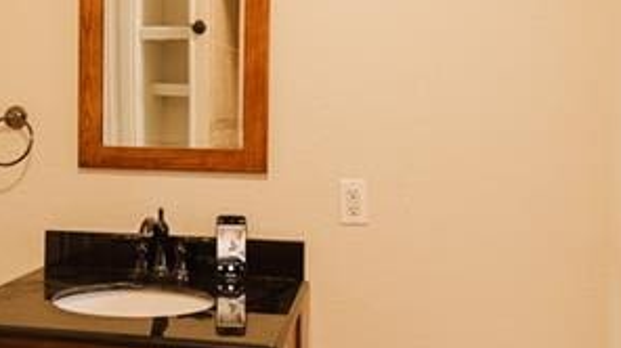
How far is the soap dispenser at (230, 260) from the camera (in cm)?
199.9
